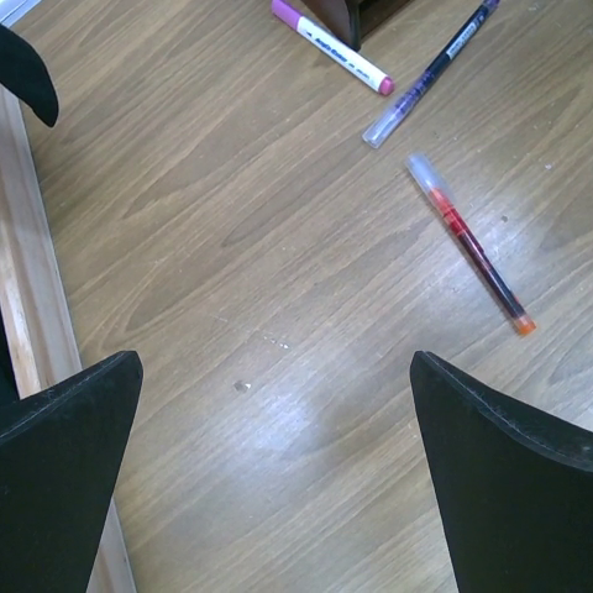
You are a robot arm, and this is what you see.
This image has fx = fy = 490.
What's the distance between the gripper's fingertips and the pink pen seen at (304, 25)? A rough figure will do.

0.32 m

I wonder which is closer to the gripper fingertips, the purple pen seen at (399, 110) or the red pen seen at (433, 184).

The red pen

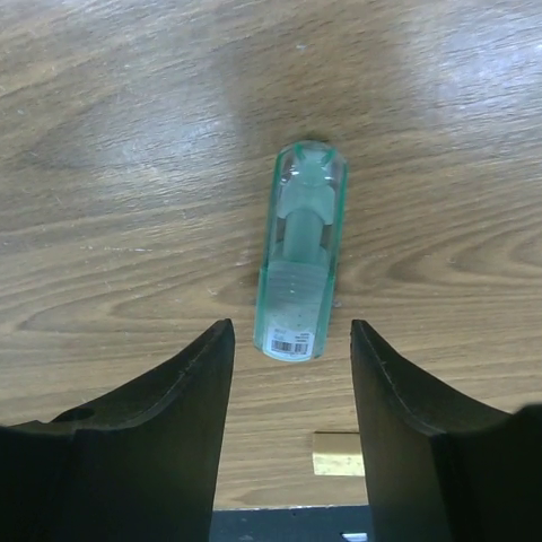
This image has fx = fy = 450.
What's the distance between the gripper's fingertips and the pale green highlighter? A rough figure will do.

0.02 m

